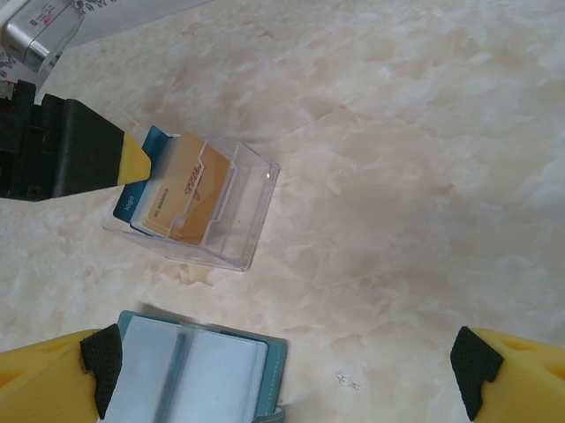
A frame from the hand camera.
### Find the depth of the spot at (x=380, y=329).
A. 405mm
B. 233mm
B.

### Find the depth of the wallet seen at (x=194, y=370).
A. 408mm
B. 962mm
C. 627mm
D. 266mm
D.

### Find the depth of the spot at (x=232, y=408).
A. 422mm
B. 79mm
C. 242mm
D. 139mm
C.

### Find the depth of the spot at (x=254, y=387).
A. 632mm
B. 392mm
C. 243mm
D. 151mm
C.

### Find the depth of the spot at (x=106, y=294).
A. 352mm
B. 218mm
A.

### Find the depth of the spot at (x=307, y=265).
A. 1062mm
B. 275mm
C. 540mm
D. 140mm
B.

